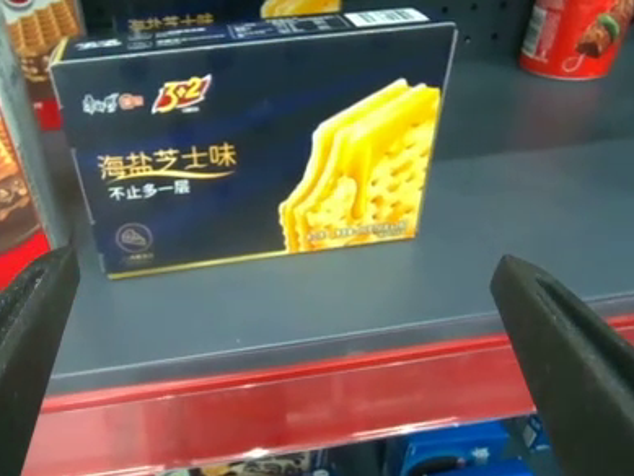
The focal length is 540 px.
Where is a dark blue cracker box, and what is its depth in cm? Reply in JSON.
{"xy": [251, 127], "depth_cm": 21.1}
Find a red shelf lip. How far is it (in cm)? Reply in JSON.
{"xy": [150, 426], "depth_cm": 21.0}
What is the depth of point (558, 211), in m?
0.27
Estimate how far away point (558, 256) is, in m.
0.24
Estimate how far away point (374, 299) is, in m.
0.23
